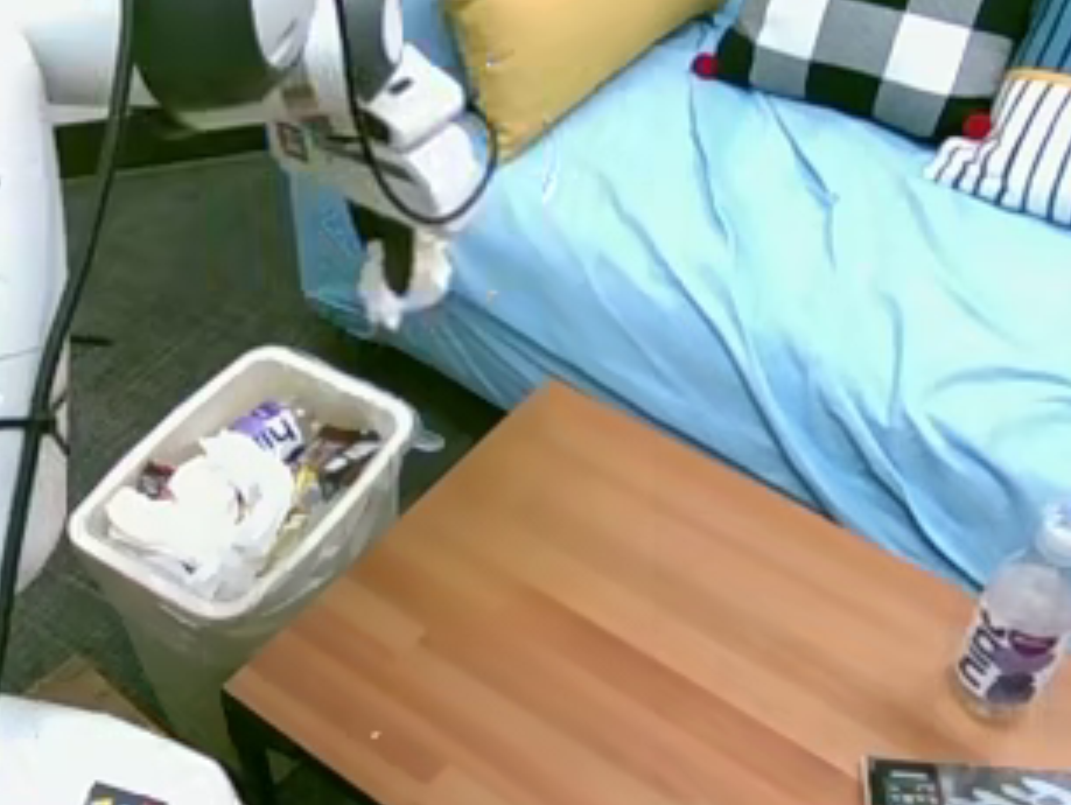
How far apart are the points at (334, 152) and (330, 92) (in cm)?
17.5
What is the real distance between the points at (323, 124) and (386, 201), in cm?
7.9
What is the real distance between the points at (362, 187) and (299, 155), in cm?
7.4
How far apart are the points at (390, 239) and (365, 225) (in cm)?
2.4
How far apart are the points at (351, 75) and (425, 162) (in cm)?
12.3
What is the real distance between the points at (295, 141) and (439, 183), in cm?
15.7
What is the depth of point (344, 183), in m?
1.051
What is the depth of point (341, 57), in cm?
84.0
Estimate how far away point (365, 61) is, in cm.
84.8
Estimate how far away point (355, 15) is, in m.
0.834
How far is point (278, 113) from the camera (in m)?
0.877
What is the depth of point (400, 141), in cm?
94.5
